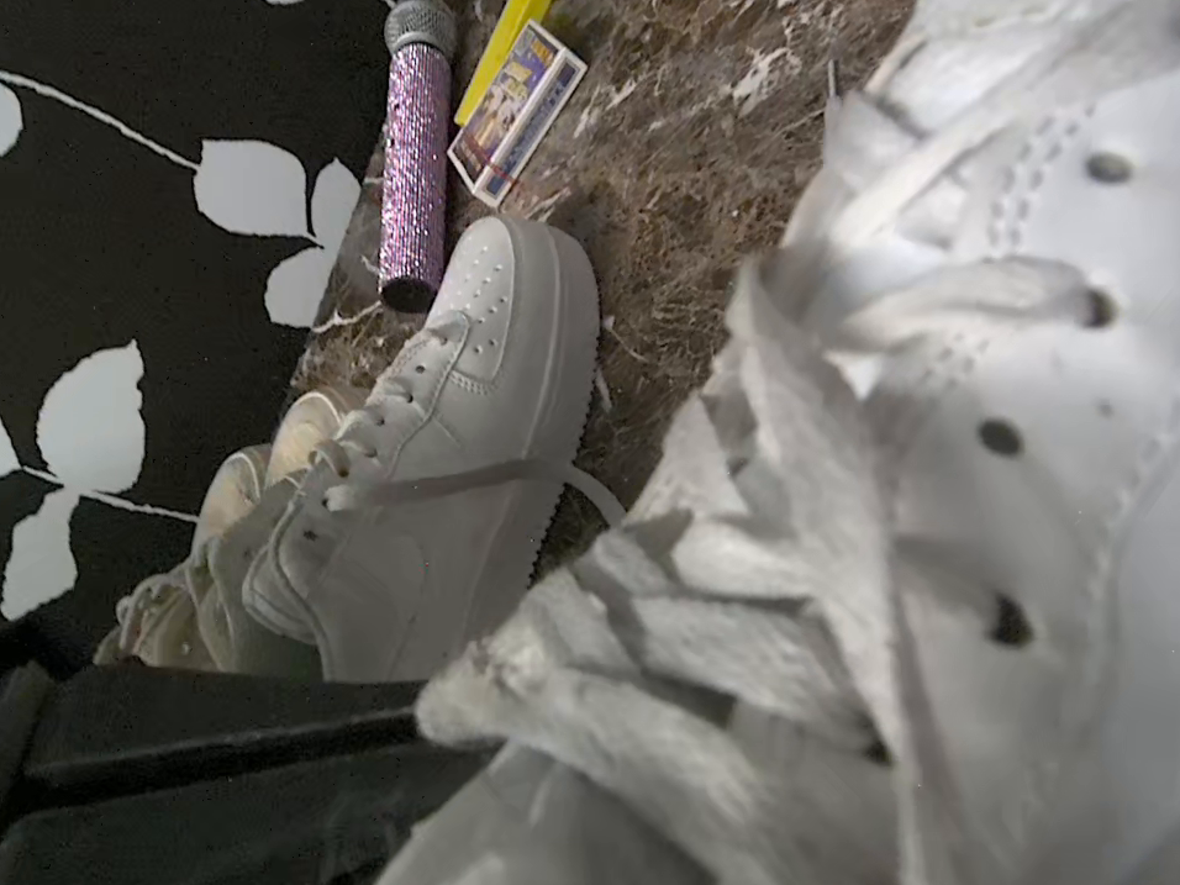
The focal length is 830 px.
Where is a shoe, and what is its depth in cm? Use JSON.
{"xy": [393, 568], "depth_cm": 28.6}
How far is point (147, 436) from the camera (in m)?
0.63
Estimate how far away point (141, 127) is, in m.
0.61
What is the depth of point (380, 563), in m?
0.28
